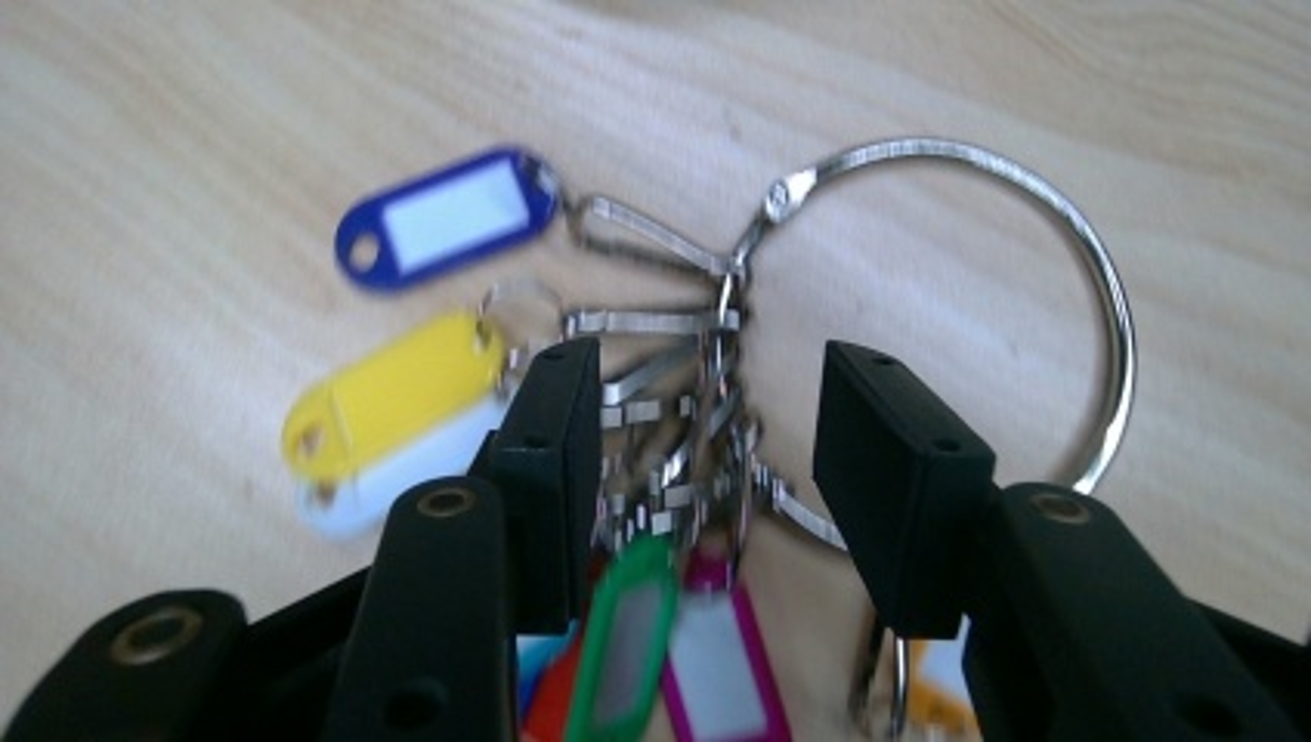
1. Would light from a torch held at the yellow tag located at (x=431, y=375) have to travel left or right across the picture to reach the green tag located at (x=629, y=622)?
right
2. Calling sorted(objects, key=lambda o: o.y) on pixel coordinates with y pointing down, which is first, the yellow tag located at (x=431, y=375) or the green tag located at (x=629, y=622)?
the yellow tag
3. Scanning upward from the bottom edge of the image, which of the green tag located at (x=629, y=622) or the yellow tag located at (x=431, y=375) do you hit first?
the green tag
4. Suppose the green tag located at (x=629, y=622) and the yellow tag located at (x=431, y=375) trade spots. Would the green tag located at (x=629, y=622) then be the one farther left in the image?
yes
